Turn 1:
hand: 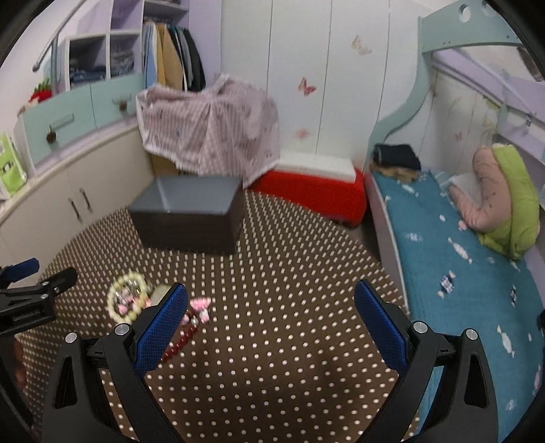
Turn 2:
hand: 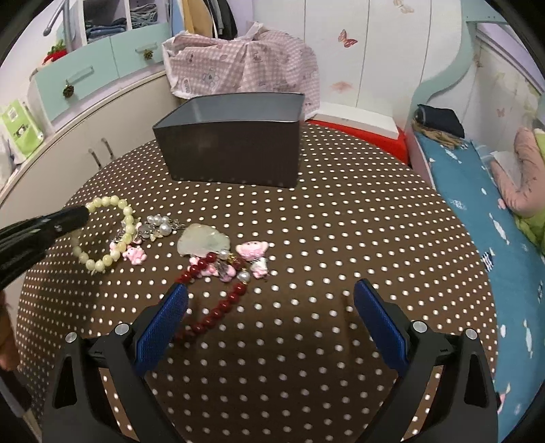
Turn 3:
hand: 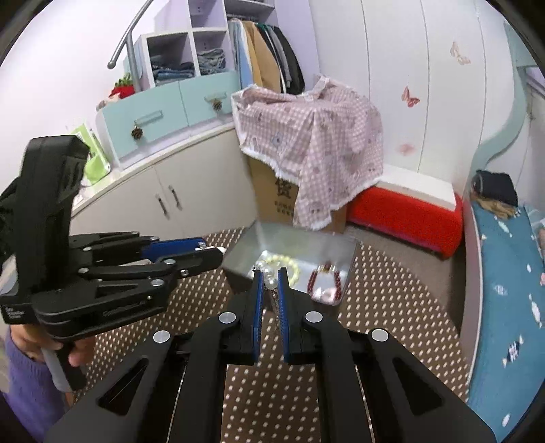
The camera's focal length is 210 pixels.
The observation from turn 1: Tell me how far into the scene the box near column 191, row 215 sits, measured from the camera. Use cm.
About 22.7 cm.
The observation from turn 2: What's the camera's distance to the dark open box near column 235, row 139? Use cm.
About 16.8 cm.
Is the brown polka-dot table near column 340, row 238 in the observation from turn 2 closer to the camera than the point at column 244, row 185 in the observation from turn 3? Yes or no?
Yes.
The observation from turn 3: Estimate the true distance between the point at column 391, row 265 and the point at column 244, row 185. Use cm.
About 98.9 cm.
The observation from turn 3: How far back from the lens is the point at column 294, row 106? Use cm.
About 77.5 cm.
